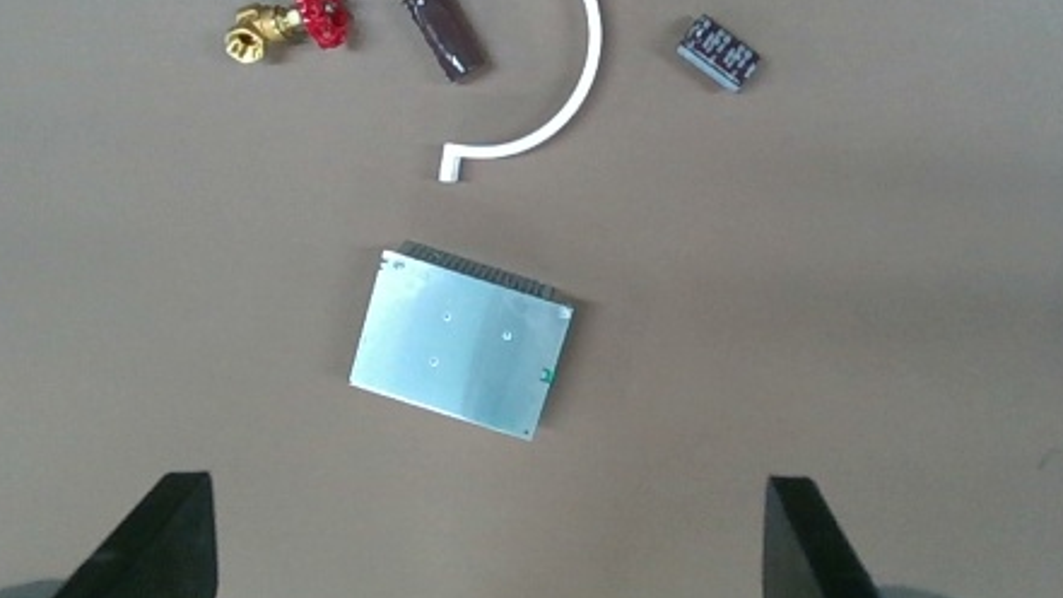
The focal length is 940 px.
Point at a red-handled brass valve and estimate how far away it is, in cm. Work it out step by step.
Position in the image: (316, 13)
Edges: (234, 25), (345, 4)
Size in the image = sqrt((345 - 234)^2 + (25 - 4)^2) = 113 px
Actual size ≈ 7.4 cm
Depth = focal length * actual size / size in the image = 940 * 7.4 / 113 = 61.6 cm
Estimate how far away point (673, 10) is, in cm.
61.4
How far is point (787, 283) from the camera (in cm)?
63.7
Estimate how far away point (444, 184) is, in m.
0.64
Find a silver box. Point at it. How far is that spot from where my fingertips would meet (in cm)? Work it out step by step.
Where the fingertips would meet: pixel (489, 527), depth ≈ 16.4 cm
Silver box: pixel (461, 338), depth ≈ 62.1 cm
Forward = object depth - fingertip depth = 62.1 - 16.4 = 45.7 cm
Right of the fingertips ≈ -4.7 cm
Down from the fingertips ≈ 4.7 cm
Distance = sqrt(forward^2 + right^2 + down^2) = sqrt(45.7^2 + (-4.7)^2 + 4.7^2) = 46.2 cm
